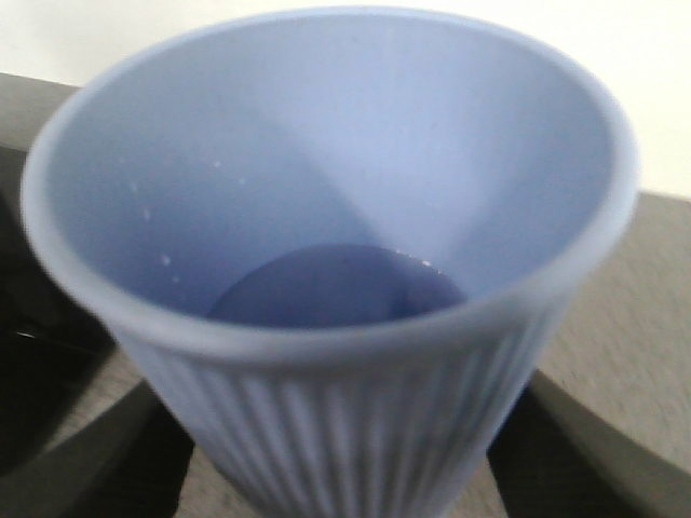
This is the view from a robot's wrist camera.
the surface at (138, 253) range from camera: 95 mm
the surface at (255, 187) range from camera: 121 mm
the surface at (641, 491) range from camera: 70 mm
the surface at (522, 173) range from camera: 99 mm
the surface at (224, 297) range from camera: 127 mm
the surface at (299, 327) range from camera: 129 mm
